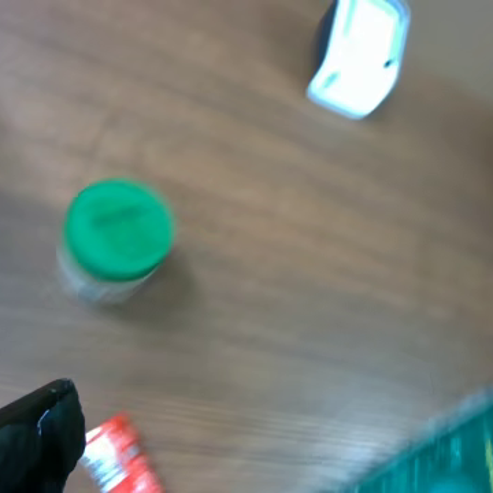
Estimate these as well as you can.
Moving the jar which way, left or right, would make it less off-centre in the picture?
Right

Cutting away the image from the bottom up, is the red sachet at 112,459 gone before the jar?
Yes

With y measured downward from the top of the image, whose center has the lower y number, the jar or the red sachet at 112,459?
The jar

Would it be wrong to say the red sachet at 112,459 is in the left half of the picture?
No

